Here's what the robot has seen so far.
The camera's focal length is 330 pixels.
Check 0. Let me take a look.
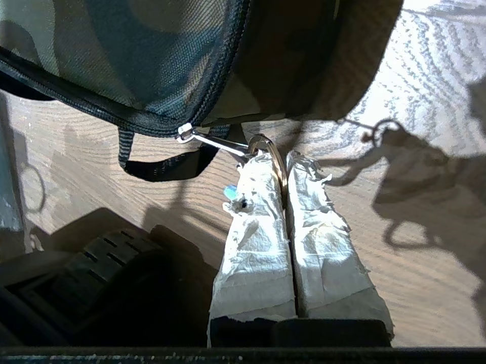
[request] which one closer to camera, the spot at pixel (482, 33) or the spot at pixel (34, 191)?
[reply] The spot at pixel (482, 33)
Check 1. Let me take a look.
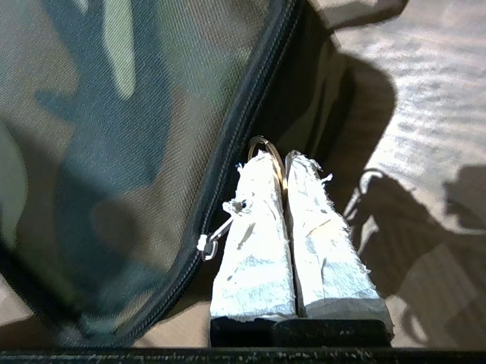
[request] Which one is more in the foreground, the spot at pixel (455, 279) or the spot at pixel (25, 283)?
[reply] The spot at pixel (25, 283)
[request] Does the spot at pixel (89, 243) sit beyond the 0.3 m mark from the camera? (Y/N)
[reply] N
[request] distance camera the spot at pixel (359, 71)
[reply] 0.270 m
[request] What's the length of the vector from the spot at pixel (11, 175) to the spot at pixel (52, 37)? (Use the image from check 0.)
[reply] 0.536 m
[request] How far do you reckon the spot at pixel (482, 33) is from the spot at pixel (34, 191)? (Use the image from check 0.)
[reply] 0.649 m
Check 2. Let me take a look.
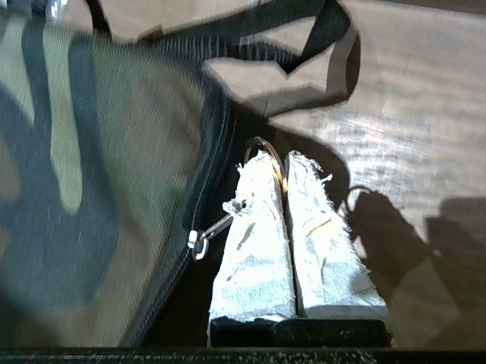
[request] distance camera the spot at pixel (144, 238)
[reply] 0.133 m
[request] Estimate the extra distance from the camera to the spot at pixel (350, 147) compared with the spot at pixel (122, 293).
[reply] 0.133 m
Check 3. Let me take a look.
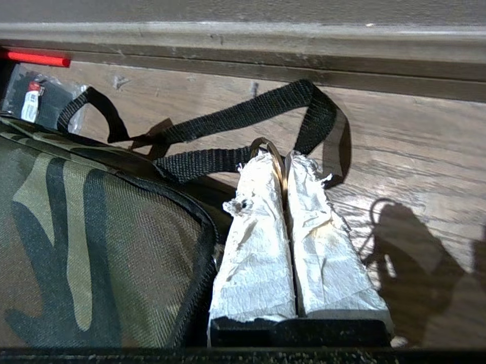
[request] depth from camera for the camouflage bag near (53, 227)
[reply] 0.187 m
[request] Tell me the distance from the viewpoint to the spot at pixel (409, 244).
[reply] 0.252 m
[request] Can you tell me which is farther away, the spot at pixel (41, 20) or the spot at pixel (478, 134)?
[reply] The spot at pixel (41, 20)
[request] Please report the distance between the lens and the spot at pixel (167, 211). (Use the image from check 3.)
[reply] 0.153 m
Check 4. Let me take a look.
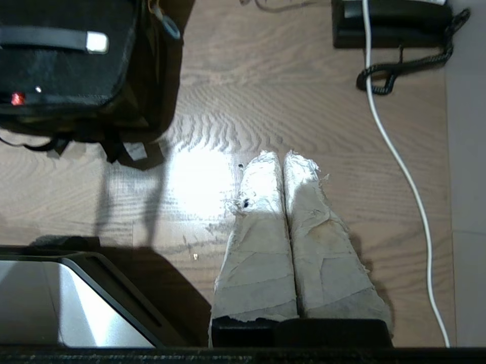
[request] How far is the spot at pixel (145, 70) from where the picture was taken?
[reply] 0.526 m
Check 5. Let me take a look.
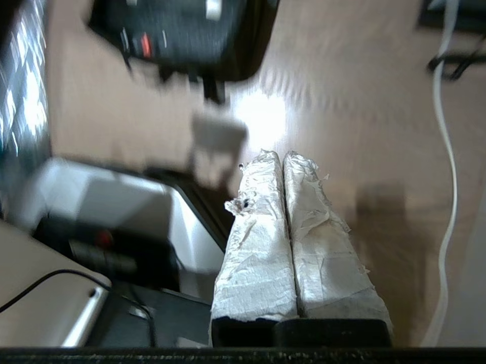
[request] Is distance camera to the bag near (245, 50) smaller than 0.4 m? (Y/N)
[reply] N
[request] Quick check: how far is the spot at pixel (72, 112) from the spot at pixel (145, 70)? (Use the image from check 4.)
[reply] 0.128 m
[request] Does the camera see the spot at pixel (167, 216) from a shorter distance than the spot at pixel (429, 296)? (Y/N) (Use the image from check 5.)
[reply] Y
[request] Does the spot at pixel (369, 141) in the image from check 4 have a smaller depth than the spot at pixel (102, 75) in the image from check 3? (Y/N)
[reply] N
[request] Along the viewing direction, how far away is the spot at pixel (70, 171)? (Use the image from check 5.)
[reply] 0.579 m
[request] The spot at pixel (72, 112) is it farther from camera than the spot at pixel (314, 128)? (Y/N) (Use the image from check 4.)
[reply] N
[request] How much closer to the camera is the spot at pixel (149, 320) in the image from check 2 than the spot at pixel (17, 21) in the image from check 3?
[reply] 0.323 m
